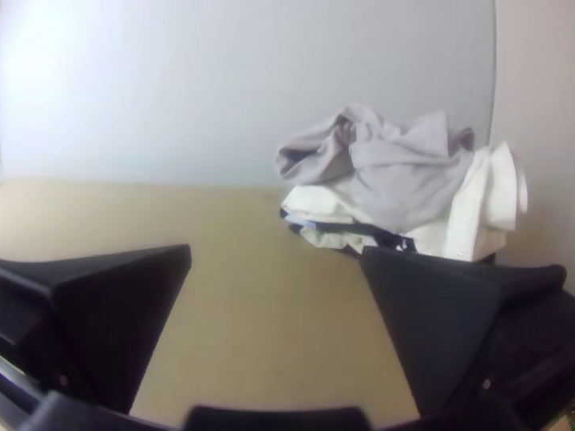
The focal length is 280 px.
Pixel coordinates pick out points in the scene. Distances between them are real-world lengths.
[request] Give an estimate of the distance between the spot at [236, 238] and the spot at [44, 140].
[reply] ~32.4 inches
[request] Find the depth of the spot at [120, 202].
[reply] Looks like 19.3 inches.
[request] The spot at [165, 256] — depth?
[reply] Around 3.3 inches.
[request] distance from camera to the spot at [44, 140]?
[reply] I'd say 24.7 inches.
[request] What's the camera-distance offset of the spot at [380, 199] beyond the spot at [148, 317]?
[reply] 8.5 inches, approximately.
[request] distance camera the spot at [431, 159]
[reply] I'd estimate 10.7 inches.
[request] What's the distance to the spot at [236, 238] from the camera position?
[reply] Estimated at 16.0 inches.
